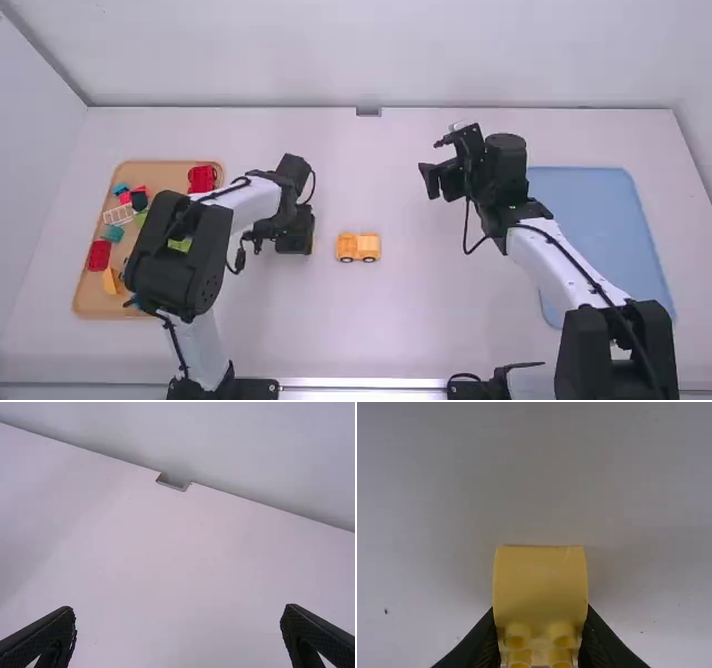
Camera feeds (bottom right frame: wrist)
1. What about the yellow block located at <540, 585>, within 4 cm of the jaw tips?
yes
